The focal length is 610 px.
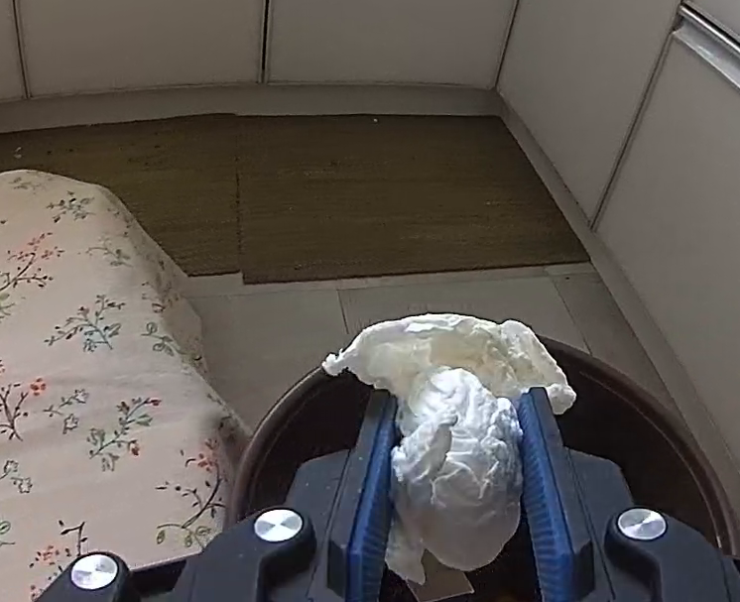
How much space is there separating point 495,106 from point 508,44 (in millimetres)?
138

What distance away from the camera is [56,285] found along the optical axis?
0.379 metres

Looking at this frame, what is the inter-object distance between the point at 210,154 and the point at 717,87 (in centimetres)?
72.9

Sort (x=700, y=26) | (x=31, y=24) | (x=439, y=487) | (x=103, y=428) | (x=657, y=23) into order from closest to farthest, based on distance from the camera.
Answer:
(x=439, y=487)
(x=103, y=428)
(x=700, y=26)
(x=657, y=23)
(x=31, y=24)

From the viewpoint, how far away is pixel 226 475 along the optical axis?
0.323 metres

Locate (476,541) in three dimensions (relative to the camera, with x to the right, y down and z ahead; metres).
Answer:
(0.020, 0.048, 0.112)

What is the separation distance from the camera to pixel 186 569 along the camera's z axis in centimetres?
7.8

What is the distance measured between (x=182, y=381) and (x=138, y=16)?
2.273ft

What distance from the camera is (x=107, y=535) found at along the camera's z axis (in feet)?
0.896

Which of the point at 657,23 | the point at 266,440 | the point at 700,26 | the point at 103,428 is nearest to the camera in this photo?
the point at 266,440

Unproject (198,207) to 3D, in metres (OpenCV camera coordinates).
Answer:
(-0.245, -0.128, 0.839)

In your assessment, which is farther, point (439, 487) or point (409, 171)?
point (409, 171)

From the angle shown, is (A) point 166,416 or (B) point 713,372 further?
(B) point 713,372

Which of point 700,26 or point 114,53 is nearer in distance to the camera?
point 700,26

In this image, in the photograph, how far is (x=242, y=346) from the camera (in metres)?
0.688

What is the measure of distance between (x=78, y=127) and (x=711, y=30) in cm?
95.0

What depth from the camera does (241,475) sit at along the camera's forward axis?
0.272 m

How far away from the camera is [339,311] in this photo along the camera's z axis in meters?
0.740

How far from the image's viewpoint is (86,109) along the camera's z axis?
908 mm

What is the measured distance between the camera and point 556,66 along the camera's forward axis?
0.806 m

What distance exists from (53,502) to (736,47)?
2.099 ft

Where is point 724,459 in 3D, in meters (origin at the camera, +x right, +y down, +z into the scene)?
(0.382, 0.182, 0.574)

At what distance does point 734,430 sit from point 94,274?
58.1 cm
